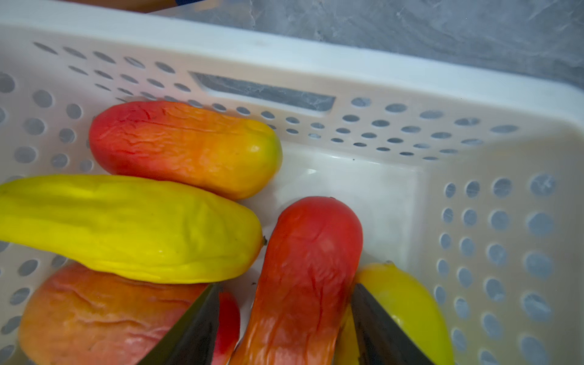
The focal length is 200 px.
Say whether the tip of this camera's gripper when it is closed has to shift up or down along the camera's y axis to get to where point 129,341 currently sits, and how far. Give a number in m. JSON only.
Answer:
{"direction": "down", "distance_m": 0.022}

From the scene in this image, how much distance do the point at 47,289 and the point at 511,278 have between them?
8.60 inches

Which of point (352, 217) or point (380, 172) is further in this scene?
point (380, 172)

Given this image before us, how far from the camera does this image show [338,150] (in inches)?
5.57

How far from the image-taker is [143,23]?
0.083m

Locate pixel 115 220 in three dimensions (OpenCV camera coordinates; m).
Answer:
(-0.076, 0.018, 0.091)

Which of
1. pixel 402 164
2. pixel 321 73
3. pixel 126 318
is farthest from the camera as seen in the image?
pixel 402 164

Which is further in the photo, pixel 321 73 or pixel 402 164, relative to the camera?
pixel 402 164

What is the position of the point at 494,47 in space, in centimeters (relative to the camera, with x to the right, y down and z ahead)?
(16.6, -9.7, 16.2)

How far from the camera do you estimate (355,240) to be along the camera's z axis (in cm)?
10.7

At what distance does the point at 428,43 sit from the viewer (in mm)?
164

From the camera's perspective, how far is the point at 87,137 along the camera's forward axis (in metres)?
0.132

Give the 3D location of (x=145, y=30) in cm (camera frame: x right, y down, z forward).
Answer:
(-5.7, -5.6, 8.3)

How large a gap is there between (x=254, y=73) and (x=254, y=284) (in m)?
0.125

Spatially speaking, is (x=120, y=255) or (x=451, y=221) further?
(x=451, y=221)

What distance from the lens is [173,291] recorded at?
0.107 m

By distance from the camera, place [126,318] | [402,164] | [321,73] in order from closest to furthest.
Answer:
[321,73]
[126,318]
[402,164]

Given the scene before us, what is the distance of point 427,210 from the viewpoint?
139mm

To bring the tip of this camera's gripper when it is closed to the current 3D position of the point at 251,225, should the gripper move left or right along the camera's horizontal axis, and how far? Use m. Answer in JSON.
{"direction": "left", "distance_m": 0.020}

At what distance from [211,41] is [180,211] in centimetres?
7.1

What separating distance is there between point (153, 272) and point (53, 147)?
0.304 feet

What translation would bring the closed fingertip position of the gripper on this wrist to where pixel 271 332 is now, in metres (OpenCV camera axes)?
(-0.007, 0.017, 0.001)

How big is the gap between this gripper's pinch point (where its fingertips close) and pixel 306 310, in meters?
0.013

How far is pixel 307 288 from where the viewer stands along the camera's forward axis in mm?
99

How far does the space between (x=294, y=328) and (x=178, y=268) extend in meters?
0.061

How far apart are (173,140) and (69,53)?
60 millimetres

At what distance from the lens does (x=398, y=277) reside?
10.4cm
